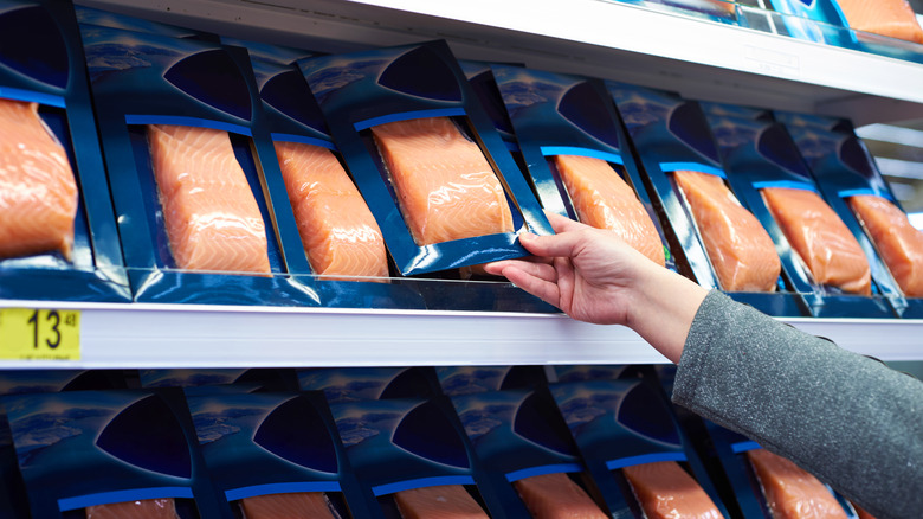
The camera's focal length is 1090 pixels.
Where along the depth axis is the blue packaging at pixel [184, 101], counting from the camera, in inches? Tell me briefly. The blue packaging at pixel [184, 101] sits 30.5 inches from the camera.
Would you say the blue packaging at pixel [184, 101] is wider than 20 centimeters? nope
